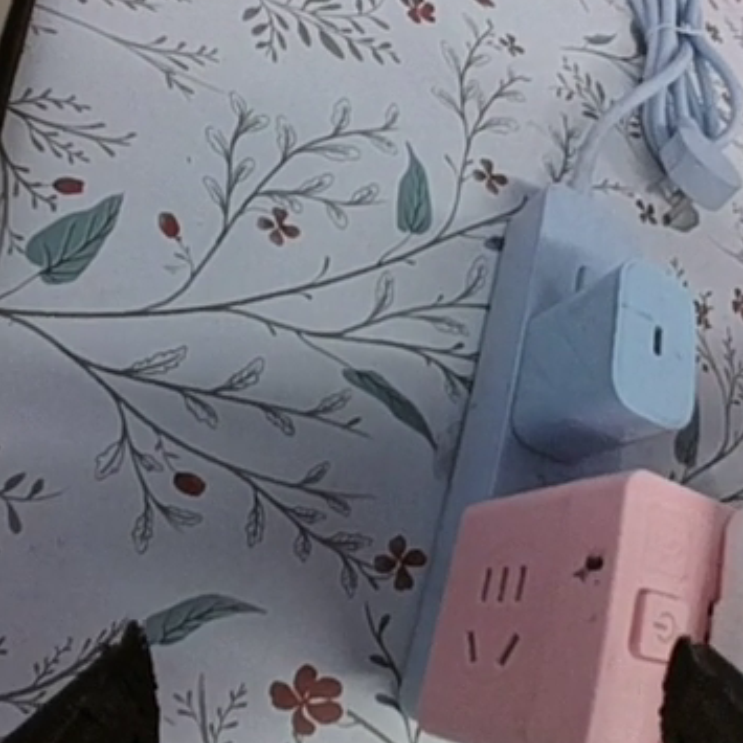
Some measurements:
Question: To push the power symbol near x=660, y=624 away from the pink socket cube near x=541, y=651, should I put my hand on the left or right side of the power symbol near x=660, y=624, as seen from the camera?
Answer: Left

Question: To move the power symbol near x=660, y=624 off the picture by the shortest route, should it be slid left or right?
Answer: Right

